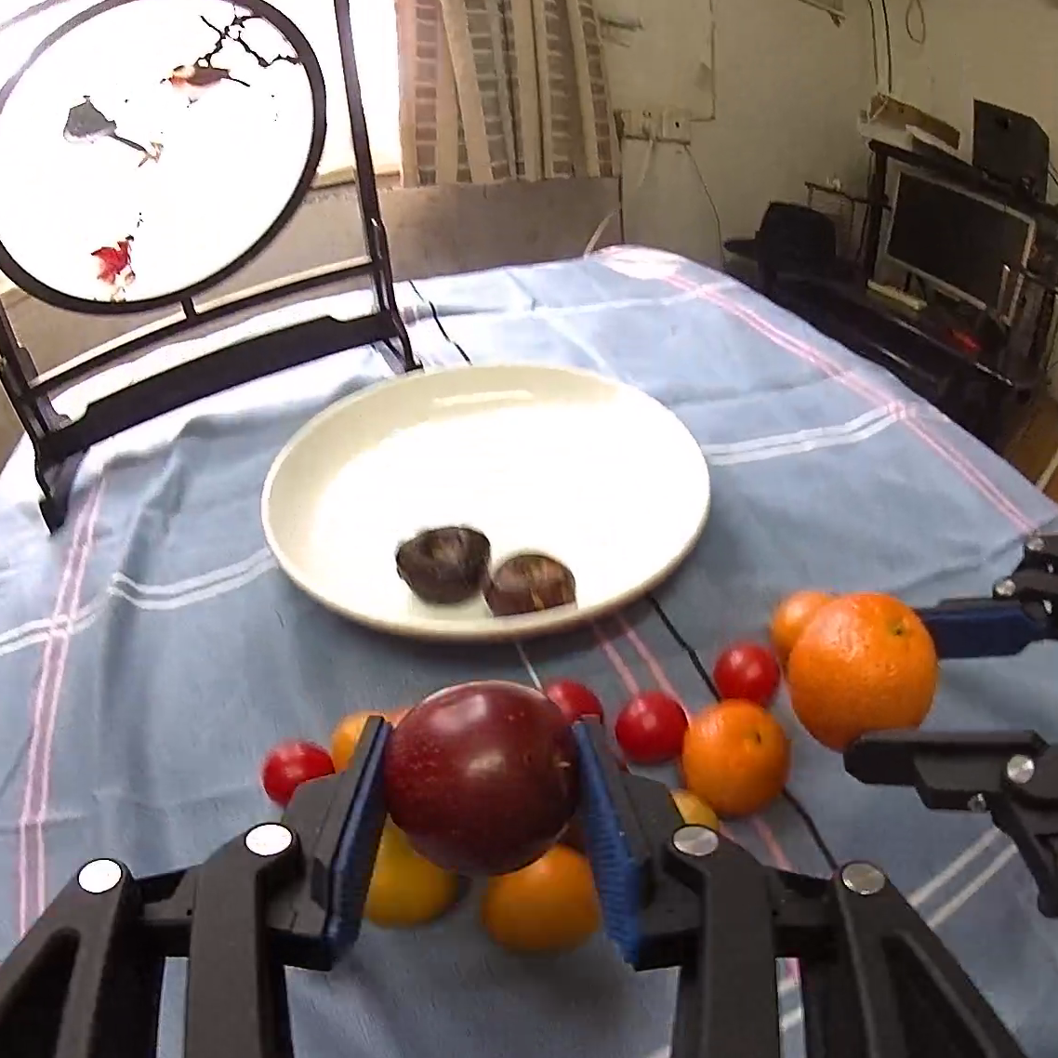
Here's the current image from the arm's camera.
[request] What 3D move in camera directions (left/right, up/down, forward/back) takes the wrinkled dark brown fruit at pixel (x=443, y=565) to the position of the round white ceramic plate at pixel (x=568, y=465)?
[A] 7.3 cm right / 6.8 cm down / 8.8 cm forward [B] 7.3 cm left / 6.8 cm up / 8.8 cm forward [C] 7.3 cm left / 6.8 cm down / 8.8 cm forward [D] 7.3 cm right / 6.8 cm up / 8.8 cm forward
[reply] D
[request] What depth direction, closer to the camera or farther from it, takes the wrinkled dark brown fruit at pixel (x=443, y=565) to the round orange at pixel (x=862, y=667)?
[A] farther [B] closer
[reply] B
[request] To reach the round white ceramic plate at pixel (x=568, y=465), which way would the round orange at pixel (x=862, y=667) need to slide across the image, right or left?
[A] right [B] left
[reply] B
